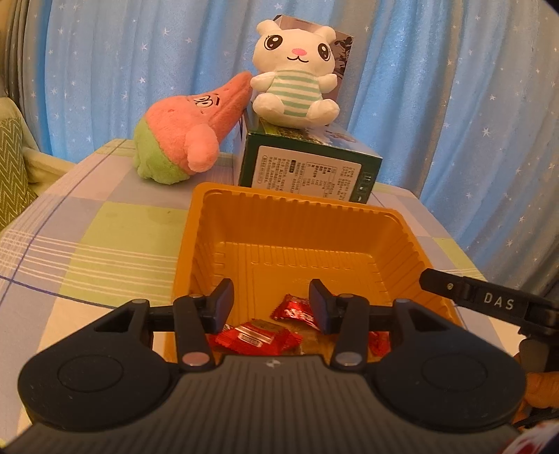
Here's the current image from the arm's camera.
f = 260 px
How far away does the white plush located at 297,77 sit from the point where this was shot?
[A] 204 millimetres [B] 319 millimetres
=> [B]
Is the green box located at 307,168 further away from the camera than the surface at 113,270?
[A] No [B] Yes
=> [B]
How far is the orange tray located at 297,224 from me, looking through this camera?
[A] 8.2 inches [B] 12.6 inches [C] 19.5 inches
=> [B]
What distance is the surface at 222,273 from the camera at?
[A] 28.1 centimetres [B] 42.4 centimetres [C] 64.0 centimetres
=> [A]
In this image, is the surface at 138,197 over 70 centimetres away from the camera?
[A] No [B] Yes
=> [A]
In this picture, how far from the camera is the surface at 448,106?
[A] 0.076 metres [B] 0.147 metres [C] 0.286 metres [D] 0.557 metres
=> [D]
